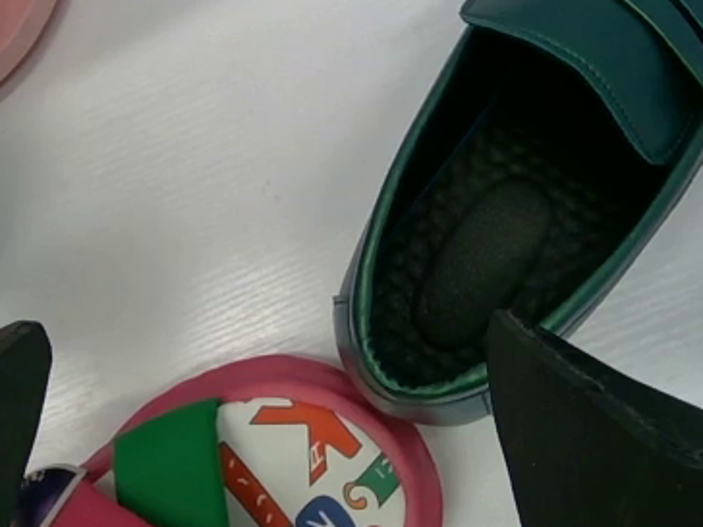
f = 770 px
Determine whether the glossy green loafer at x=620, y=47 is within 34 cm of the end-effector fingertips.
Yes.
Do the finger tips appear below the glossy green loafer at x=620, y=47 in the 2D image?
Yes.
